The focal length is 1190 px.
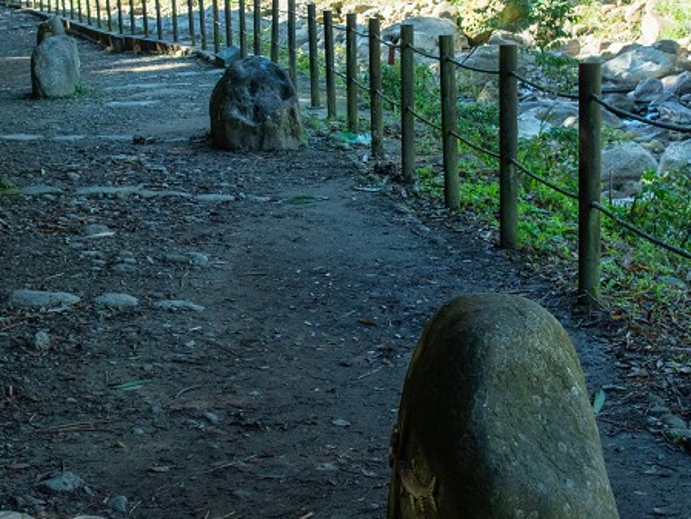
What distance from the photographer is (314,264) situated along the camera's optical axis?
258 inches

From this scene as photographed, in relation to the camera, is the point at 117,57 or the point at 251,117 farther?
the point at 117,57

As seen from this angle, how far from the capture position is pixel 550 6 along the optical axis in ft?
59.5

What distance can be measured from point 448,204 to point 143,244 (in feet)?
6.57

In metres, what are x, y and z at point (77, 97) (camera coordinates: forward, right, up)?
(14.62, -3.32, 2.00)

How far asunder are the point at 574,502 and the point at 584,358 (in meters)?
2.37

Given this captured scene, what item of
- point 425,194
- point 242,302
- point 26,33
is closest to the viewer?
point 242,302

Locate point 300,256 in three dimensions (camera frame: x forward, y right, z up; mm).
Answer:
(6709, -251, 22)

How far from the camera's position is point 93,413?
445 cm

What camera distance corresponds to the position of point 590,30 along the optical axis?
2245 cm

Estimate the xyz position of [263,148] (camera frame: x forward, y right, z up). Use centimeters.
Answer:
(982, -68, 92)

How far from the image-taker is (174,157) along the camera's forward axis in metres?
9.67

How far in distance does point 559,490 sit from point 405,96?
5911mm

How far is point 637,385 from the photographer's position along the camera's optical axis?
183 inches

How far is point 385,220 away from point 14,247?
2255 mm

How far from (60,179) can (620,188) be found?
4.47 metres

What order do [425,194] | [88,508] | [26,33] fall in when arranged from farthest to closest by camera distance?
1. [26,33]
2. [425,194]
3. [88,508]

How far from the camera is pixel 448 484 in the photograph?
2.63 m

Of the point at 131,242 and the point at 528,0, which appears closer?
the point at 131,242

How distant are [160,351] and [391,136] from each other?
19.1ft

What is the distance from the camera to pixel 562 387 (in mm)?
2782

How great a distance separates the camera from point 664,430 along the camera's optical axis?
4.23m

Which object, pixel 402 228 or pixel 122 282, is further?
pixel 402 228
